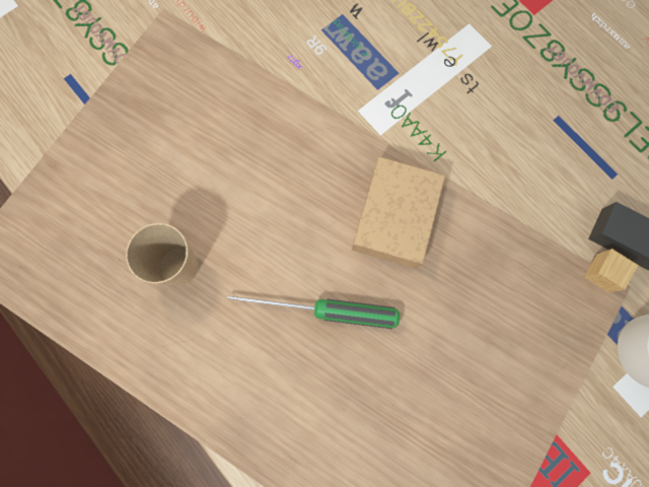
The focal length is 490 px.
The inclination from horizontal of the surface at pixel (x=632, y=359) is 87 degrees.
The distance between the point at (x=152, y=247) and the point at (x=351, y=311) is 18.6 cm.
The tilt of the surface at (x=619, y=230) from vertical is 90 degrees.
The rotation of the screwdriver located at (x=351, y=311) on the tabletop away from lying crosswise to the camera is 7 degrees.
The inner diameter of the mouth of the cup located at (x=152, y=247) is 4.8 cm.
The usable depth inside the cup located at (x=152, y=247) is 6.5 cm.
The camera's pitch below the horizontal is 78 degrees.
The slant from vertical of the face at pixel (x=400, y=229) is 90 degrees.
